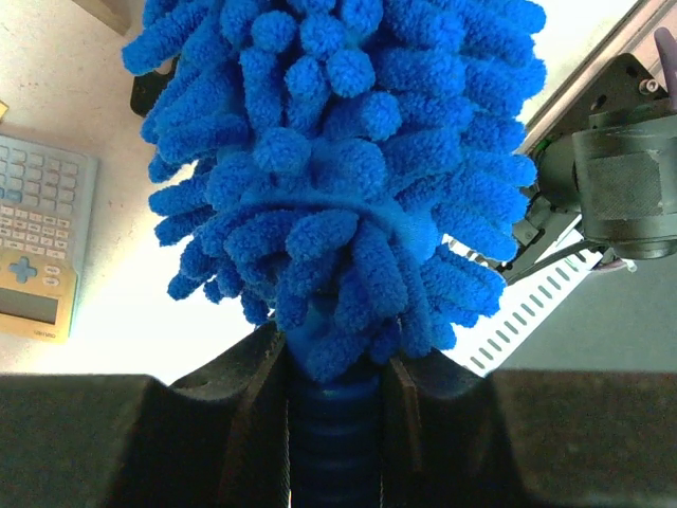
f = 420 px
Check: the point at (440,203) nearer than 24 cm to camera? yes
From this vantage point, how far off is the point at (478,432) in cm? 4.3 cm
How far into the scene is the point at (280,91), counting from the camera in cm? 9.2 cm
closer to camera: the point at (232,315) or the point at (287,29)? the point at (287,29)
Check whether the point at (657,204) lies at a greater depth than the point at (310,289). yes
Kindly provide the distance between the point at (657,204) and the point at (280,91). Use cm. 22.5 cm
